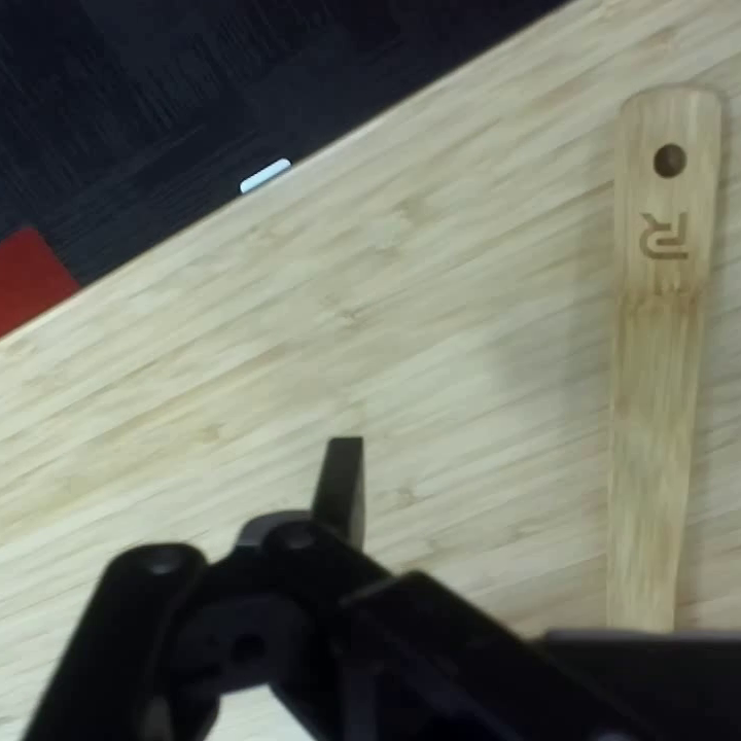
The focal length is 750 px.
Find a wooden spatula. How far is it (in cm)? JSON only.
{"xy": [668, 121], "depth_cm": 18.4}
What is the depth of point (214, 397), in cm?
24.3
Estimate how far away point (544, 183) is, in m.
0.20
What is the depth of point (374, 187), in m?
0.21
